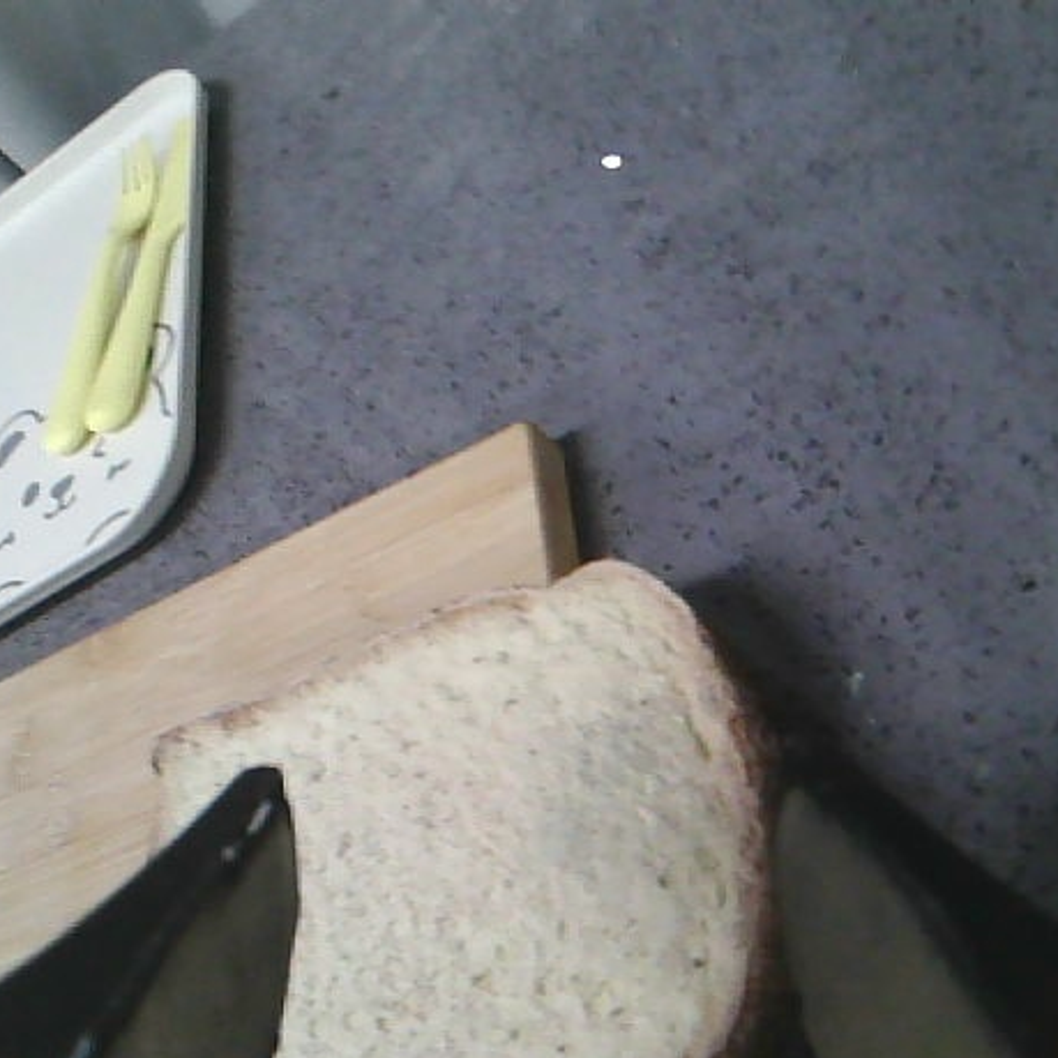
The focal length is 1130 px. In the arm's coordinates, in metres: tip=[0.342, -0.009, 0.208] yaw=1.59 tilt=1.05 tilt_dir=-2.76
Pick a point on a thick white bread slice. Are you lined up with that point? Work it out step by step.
Thick white bread slice: pixel (524, 789)
Going straight down, the gripper lands at: (876, 1004)
Error right in the picture ≈ -0.046 m
Error up in the picture ≈ 0.037 m
Picture right, in the arm's axes = (cos(yaw), sin(yaw)) = (cos(1.59), sin(1.59)) = (-0.019, 1.000)
Picture up, in the arm's axes = (-sin(yaw), cos(yaw)) = (-1.000, -0.019)
Move = error right × picture right + error up × picture up = -0.046 × (-0.019, 1.000) + 0.037 × (-1.000, -0.019) = (-0.036, -0.047) m
New position = tip + move = (0.342, -0.009) + (-0.036, -0.047) = (0.306, -0.056) m
Distance to move = √((-0.036)² + (-0.047)²) = 0.059 m
Lined up (within 0.02 m)? 0.059 ≥ 0.02, so no
